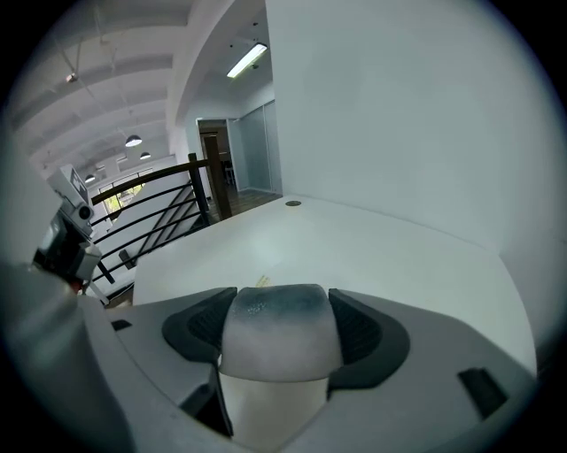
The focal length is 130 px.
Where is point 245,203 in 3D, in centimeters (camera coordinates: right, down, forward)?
(-94.6, -55.5, 337.8)

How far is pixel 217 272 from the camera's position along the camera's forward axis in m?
0.220

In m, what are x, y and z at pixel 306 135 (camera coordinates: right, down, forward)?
(0.092, -0.332, 0.443)

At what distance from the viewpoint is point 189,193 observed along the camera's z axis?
2.465 metres

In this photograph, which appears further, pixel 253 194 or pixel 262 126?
pixel 253 194

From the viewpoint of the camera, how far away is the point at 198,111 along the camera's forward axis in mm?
2752

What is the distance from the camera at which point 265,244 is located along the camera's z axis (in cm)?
28.4

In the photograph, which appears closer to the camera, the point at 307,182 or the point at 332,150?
the point at 332,150

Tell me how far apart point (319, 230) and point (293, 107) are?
486 millimetres

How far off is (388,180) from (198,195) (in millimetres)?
1795

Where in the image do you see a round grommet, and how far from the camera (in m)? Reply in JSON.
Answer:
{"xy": [292, 203], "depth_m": 0.503}

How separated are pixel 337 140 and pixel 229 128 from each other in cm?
477.5

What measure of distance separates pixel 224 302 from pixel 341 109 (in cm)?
52.3

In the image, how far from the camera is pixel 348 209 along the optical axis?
41.2 cm

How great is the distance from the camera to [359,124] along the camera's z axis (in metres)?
0.307

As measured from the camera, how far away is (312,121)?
15.86 inches

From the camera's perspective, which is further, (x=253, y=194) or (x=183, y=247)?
(x=253, y=194)

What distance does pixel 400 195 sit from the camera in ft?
1.008
